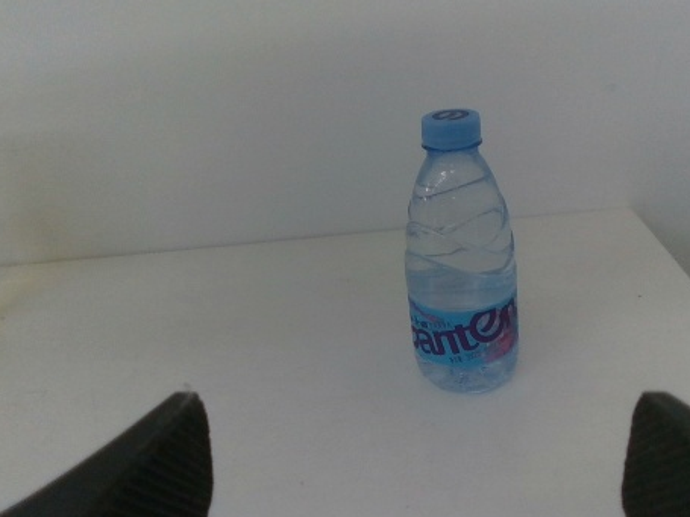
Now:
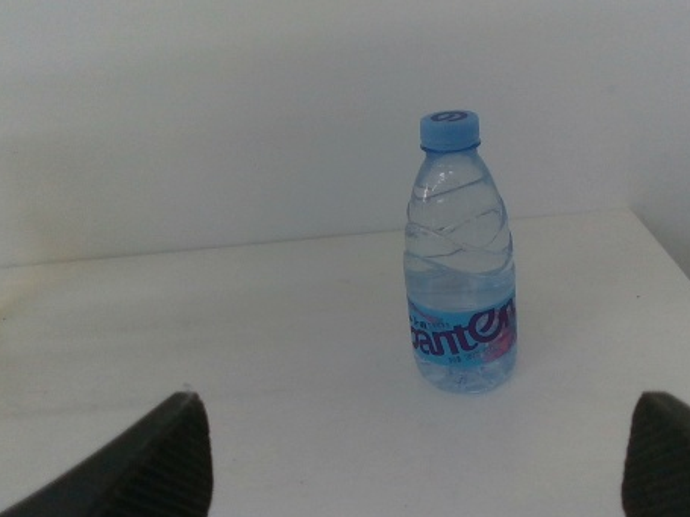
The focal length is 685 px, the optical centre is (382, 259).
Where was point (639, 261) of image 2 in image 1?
[640, 260]
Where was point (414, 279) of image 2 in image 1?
[415, 279]
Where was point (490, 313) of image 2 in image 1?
[491, 312]
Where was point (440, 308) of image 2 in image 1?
[441, 308]
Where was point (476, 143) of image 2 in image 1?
[478, 141]
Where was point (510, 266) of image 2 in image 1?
[511, 265]
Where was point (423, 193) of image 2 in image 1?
[424, 192]
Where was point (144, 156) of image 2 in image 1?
[143, 155]
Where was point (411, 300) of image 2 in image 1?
[412, 300]
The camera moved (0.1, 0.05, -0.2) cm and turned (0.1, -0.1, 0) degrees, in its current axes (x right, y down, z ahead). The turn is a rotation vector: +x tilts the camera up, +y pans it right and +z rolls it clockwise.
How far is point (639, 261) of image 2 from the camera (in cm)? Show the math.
Same point in image 1: (640, 260)
Lens distortion: small
Corrected for the turn = (640, 260) rotated by (-0.1, 0.1, 0) degrees = (641, 261)
Shift in x = 641 − 639 = 2 px, too small to triangulate
Depth ≈ 54.5 cm
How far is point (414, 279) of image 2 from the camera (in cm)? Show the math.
Same point in image 1: (415, 279)
Lens distortion: small
Corrected for the turn = (415, 279) rotated by (-0.1, 0.1, 0) degrees = (416, 280)
Shift in x = 416 − 414 = 2 px, too small to triangulate
Depth ≈ 38.8 cm
